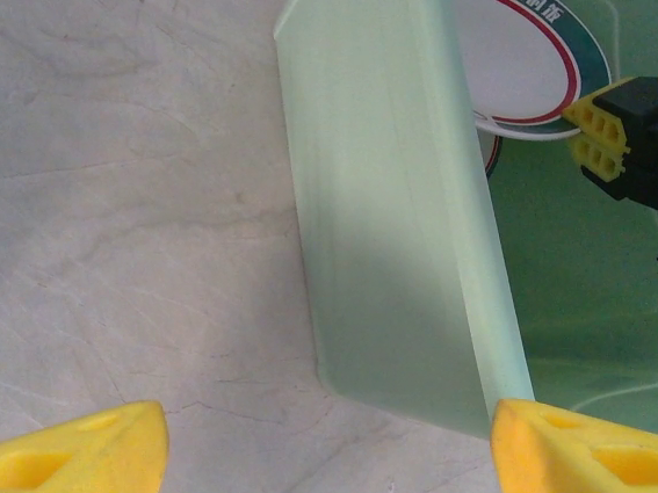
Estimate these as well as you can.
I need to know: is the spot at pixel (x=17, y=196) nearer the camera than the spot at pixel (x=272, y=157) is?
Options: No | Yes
Yes
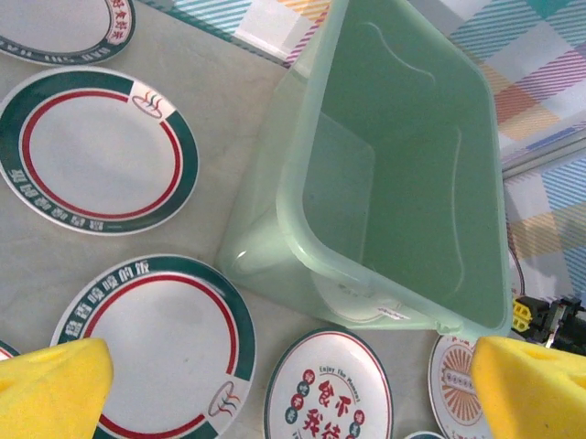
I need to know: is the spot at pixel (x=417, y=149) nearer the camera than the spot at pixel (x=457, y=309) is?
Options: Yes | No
No
